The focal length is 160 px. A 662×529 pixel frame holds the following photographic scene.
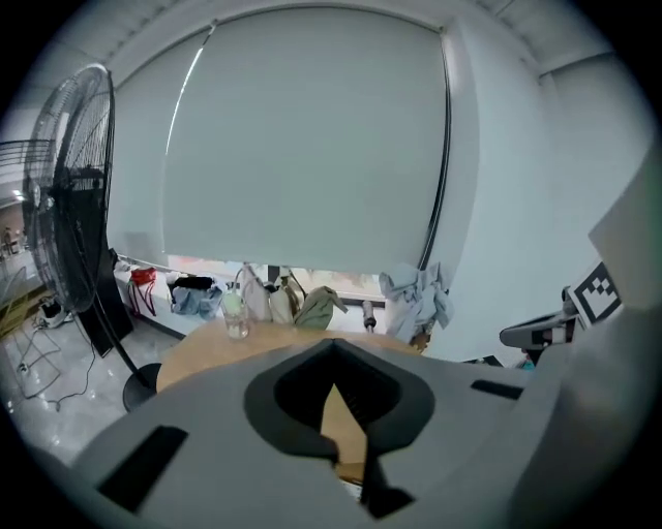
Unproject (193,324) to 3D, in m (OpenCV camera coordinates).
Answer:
(-0.720, 0.325, 0.637)

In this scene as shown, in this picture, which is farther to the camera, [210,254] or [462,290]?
[210,254]

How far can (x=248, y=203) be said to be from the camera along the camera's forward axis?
739mm

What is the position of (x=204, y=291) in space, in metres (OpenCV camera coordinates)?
(-0.709, 0.159, 0.733)

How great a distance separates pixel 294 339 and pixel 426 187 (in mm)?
1029

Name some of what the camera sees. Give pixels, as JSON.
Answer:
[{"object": "floor fan", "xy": [62, 206]}]

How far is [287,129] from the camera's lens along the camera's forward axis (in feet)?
2.056

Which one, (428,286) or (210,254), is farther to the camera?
(210,254)

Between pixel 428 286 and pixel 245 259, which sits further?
pixel 245 259

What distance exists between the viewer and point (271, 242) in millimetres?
815

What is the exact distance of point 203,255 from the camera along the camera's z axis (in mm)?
805

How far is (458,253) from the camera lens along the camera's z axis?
0.618m

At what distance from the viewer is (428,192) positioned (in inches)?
30.03

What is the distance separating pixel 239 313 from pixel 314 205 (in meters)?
0.602

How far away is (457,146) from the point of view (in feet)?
1.899

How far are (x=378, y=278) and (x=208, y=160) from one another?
1319 mm

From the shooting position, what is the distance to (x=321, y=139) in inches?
25.78

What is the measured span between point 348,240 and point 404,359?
0.785 m
